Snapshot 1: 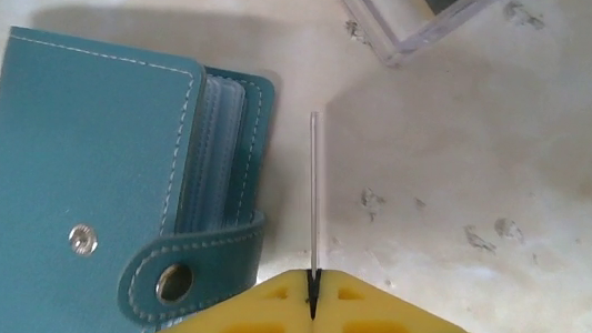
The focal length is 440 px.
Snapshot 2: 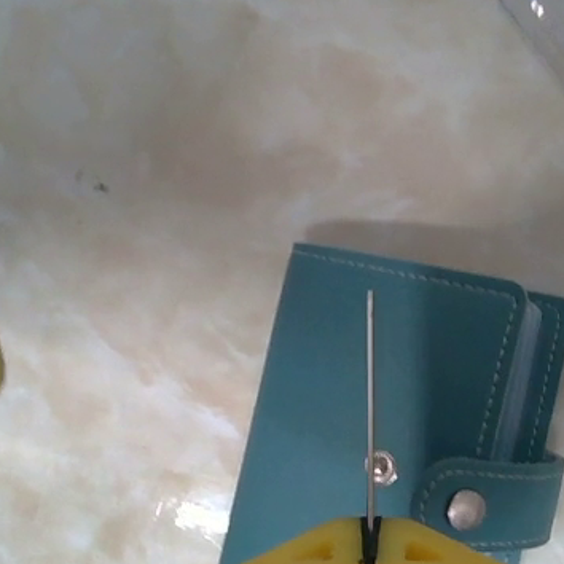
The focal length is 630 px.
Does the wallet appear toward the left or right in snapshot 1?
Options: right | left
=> left
